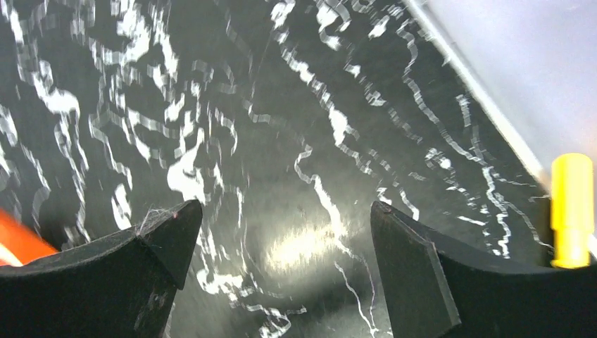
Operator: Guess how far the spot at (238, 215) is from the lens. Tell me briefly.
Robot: Somewhere near 22.4 cm.
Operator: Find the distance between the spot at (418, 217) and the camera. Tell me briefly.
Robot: 21.8 cm.
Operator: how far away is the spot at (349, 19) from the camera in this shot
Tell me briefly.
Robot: 27.4 cm.
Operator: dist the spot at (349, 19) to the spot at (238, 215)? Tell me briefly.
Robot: roughly 19.9 cm
